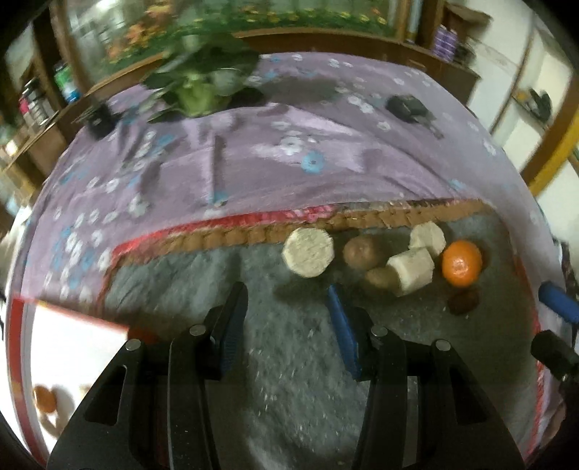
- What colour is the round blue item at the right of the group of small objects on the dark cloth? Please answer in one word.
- Orange
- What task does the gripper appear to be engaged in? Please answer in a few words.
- Reaching for small items on a cloth
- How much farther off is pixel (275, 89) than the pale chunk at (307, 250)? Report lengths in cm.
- 15.3 centimetres.
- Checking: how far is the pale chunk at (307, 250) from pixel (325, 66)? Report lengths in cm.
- 41.5 centimetres.
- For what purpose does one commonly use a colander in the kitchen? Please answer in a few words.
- Draining water from food
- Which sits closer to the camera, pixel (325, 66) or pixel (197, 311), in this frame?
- Pixel (197, 311).
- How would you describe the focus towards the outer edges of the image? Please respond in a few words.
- Blurred and distorted
